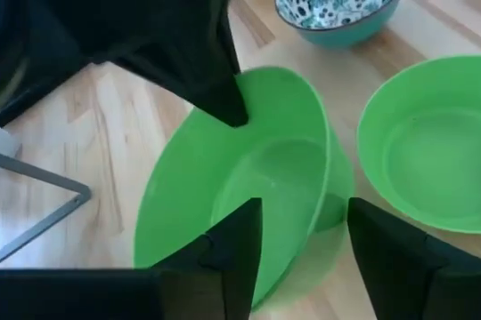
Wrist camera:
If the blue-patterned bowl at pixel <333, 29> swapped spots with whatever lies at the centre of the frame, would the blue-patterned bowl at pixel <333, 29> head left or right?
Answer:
left
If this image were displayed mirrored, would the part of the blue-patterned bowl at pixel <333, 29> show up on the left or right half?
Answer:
left
